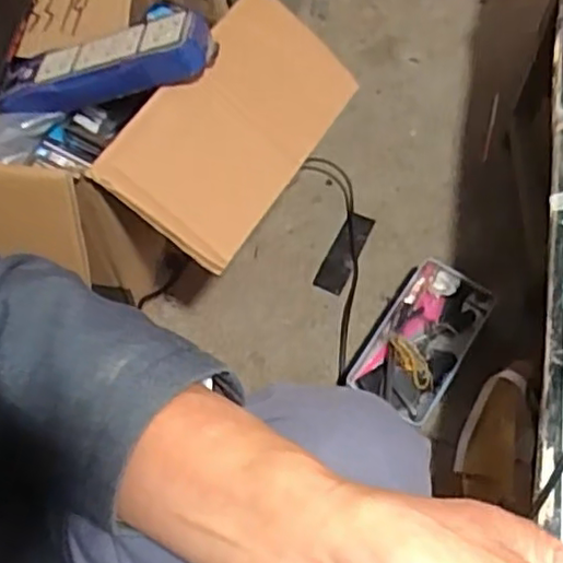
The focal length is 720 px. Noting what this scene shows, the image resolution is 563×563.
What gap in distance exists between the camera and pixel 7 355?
0.335 meters

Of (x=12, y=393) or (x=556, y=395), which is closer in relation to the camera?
(x=12, y=393)

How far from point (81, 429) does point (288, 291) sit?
1.839 feet

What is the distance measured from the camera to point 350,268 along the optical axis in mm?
868

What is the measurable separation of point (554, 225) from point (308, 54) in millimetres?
265

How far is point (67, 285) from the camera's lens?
363mm

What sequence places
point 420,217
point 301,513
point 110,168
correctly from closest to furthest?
point 301,513 < point 110,168 < point 420,217

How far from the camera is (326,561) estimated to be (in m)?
0.239

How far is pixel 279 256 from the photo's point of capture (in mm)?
882

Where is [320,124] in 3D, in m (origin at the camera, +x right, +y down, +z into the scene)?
(0.036, -0.143, 0.662)

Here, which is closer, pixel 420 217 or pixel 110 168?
pixel 110 168

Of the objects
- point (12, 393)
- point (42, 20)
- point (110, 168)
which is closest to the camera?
point (12, 393)

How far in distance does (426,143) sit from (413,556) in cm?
79.7

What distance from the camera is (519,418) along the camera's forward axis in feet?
2.169

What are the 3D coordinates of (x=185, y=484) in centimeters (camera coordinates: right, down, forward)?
(-3.8, 8.1, 28.1)

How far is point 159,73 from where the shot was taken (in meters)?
0.599

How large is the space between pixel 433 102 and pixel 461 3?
0.592 ft

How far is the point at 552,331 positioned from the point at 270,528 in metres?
0.350

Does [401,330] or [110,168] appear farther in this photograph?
[401,330]

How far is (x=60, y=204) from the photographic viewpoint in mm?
578

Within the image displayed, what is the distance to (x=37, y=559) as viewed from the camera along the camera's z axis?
0.334 meters

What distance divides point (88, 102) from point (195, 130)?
0.093 meters

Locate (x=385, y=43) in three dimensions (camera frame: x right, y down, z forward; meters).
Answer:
(0.147, -0.336, 1.037)
